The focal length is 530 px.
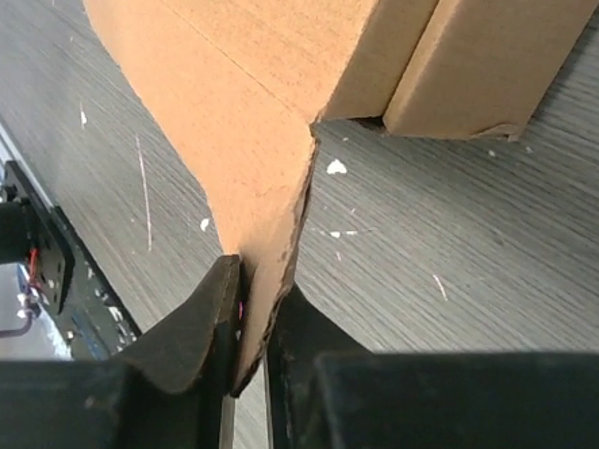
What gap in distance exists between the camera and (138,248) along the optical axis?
1.203 ft

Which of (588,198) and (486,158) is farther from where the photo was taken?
(486,158)

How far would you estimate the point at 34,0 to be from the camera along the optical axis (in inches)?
19.03

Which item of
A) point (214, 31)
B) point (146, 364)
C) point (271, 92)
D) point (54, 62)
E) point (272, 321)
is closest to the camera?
point (146, 364)

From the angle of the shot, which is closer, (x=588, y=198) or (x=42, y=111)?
(x=588, y=198)

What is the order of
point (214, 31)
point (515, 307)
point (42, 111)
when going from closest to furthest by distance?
1. point (214, 31)
2. point (515, 307)
3. point (42, 111)

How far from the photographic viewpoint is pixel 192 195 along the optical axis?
309 millimetres

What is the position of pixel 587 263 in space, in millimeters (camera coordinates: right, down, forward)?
(83, 11, 160)

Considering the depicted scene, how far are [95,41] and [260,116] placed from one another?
31.6cm

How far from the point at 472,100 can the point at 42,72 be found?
0.461 meters

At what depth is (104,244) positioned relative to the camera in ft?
1.340

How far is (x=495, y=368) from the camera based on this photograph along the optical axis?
0.035 meters

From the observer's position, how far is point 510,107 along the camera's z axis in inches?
6.14

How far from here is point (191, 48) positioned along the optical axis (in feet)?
0.543

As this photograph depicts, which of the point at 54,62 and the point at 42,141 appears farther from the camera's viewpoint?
the point at 42,141

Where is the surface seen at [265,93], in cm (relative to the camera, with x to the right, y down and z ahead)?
(-0.9, -3.3, 13.3)

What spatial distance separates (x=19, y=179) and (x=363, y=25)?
20.69 inches

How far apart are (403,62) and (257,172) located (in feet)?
0.147

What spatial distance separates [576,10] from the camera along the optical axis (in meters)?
0.144

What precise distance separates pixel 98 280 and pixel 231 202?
1.041 ft

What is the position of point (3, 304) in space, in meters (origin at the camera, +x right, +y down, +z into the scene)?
(-0.387, 0.106, 0.666)

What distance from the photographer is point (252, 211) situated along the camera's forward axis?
0.457 ft

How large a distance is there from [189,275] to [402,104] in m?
0.225
